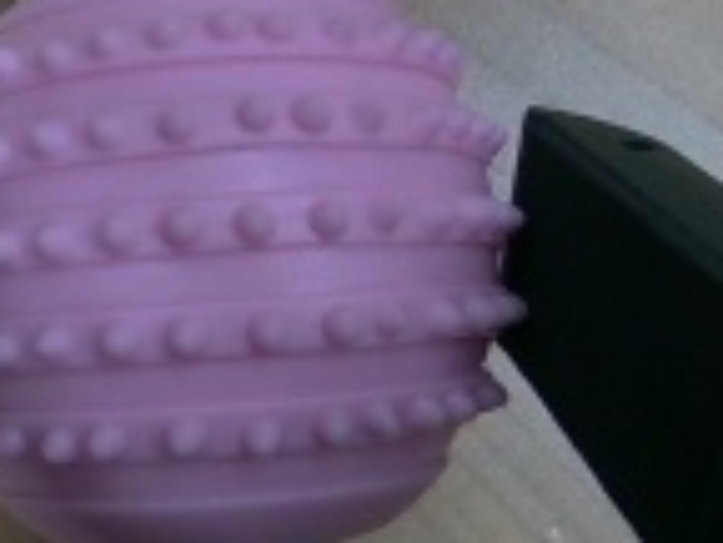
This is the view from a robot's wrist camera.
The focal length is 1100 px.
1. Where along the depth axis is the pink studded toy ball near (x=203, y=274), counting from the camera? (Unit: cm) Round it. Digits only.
8
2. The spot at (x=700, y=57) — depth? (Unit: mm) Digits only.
151
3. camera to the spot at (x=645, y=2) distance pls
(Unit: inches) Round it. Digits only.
6
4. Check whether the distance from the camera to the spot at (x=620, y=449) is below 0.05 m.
No
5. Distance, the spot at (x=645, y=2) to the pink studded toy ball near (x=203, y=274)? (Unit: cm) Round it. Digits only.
9
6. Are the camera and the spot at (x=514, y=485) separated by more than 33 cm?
No
